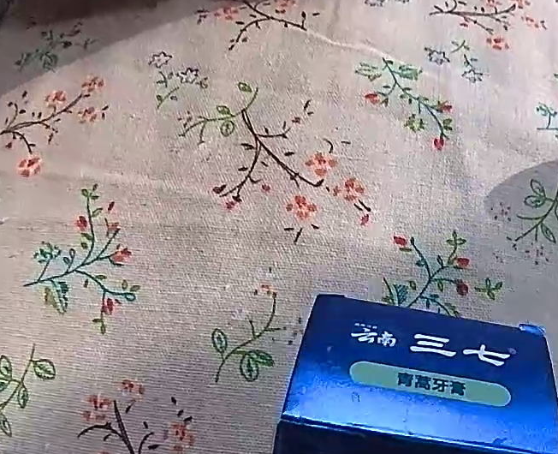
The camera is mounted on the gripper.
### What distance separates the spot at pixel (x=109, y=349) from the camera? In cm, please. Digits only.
17.2

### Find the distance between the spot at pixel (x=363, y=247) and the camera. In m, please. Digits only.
0.184

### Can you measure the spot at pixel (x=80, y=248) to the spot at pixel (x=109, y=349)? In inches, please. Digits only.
1.6

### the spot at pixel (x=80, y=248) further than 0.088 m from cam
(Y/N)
Y

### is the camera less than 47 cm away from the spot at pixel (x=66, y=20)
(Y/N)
Y

